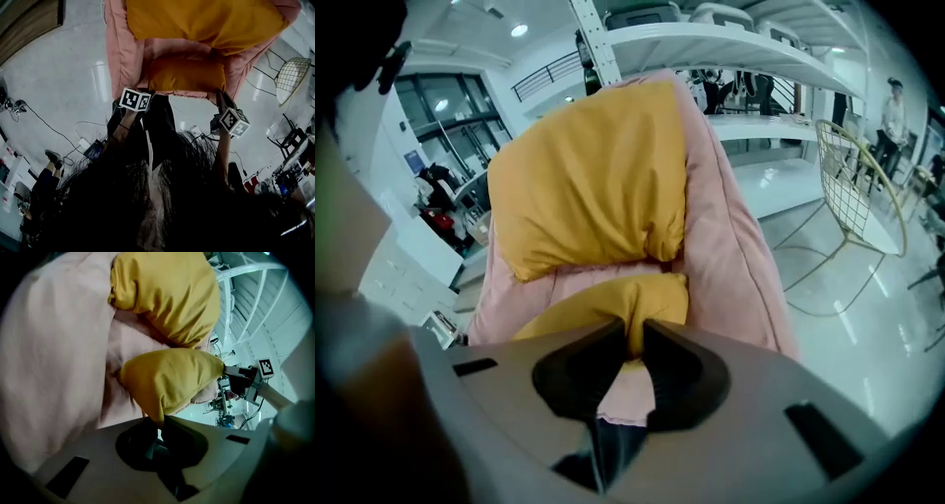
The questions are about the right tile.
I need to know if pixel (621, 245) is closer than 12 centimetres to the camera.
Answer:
no
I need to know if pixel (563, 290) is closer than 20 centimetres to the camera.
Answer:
no
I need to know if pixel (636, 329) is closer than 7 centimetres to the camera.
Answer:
no
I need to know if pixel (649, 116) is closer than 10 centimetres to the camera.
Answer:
no
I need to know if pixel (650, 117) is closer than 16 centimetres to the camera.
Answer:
no
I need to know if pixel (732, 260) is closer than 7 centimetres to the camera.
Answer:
no
